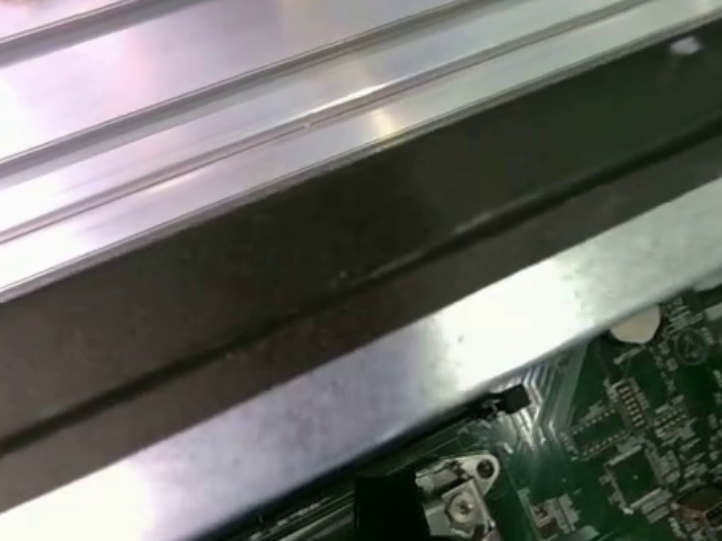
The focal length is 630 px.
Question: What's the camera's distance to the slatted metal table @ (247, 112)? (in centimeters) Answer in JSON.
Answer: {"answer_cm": 22}

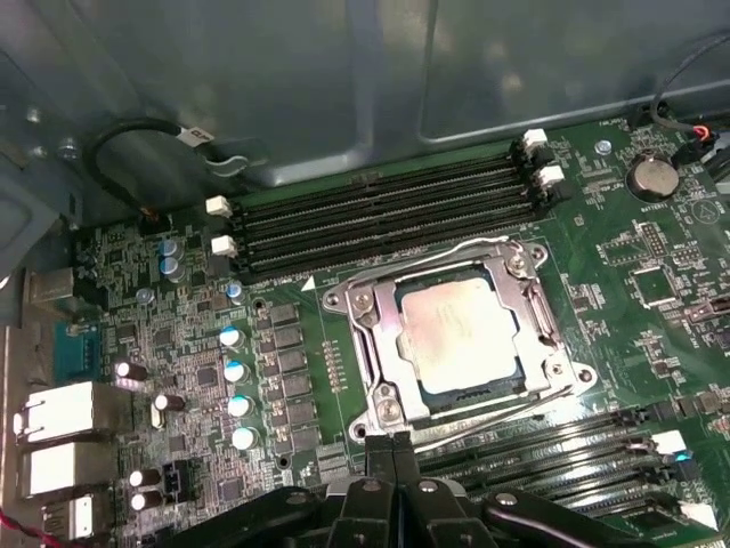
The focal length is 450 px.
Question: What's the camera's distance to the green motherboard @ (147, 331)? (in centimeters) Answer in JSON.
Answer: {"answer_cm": 20}

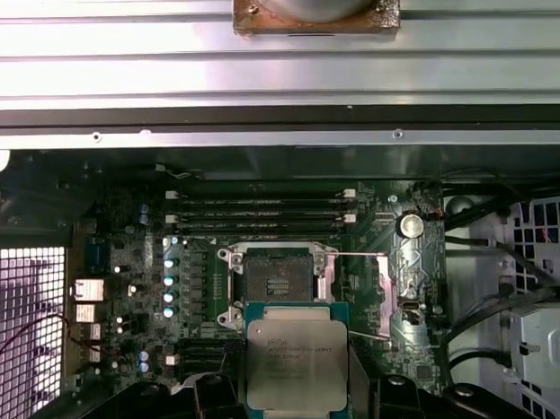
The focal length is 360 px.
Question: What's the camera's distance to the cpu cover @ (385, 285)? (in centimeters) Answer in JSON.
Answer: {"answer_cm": 25}

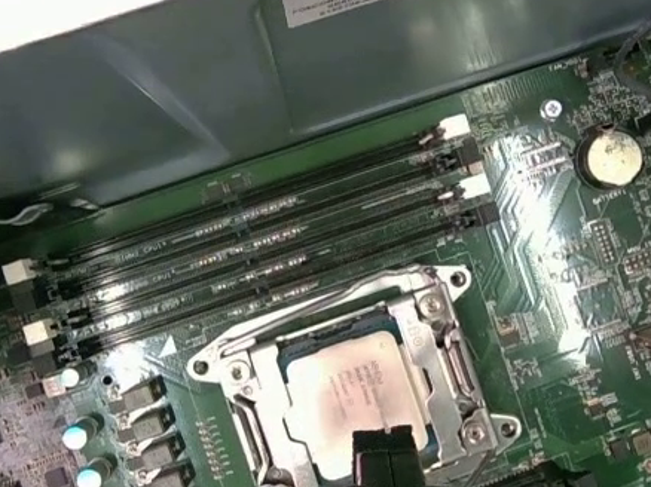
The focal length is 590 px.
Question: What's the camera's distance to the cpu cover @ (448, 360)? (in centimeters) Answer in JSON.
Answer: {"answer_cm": 20}

